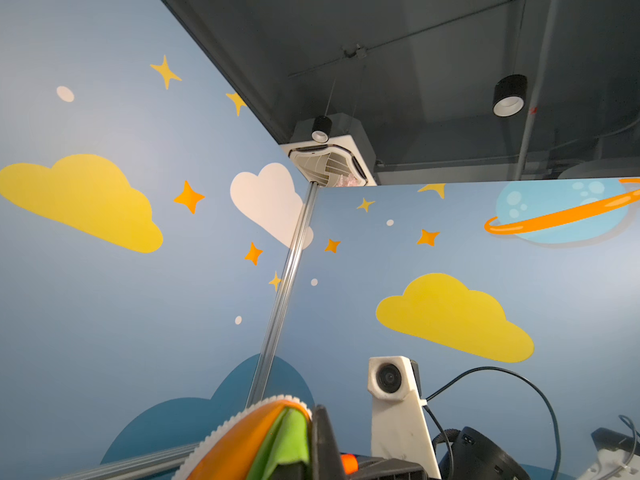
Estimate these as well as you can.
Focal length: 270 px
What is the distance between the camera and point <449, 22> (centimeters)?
182.5 centimetres.
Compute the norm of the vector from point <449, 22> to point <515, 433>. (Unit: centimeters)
208.7 centimetres.
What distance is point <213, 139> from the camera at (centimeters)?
65.3 centimetres.
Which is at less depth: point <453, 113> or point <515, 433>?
Point <515, 433>.
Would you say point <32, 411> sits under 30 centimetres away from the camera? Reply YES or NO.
NO.
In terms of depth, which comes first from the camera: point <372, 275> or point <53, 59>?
Point <53, 59>.
